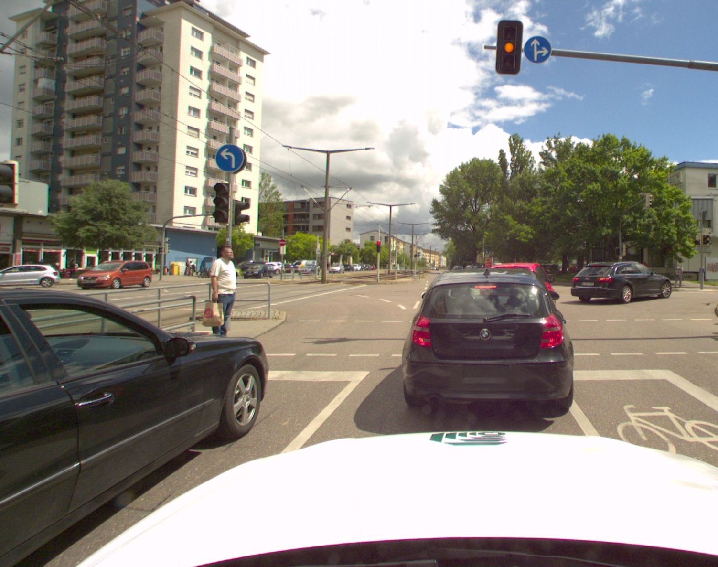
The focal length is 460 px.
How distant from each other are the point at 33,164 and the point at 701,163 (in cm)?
8992

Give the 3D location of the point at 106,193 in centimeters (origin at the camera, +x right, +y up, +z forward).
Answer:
(-2245, 841, 4883)

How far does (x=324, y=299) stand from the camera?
19.5 meters

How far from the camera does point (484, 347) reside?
4083 millimetres

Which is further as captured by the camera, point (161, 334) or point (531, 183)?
point (531, 183)

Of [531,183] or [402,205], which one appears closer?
[531,183]

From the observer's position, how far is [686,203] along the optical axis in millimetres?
31462

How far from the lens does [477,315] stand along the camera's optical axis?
4.06m

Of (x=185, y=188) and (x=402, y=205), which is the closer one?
(x=402, y=205)

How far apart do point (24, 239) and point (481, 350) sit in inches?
2315

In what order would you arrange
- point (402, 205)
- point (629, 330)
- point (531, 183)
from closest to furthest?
1. point (629, 330)
2. point (531, 183)
3. point (402, 205)

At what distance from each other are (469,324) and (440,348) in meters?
0.35

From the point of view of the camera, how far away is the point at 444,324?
439 centimetres

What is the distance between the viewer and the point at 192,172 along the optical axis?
231ft

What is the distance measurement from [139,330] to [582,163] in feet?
127

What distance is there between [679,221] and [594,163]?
8.09m

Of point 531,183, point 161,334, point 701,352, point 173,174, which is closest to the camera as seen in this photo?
point 161,334

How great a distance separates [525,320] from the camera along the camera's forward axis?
405 centimetres

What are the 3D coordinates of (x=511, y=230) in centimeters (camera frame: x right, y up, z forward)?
(1495, 501, 4294)

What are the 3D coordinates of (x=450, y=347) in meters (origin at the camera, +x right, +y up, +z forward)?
(0.87, -0.59, 4.25)

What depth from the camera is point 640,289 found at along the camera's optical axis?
1487 cm

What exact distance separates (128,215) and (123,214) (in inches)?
72.9

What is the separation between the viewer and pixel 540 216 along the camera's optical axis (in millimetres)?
42239
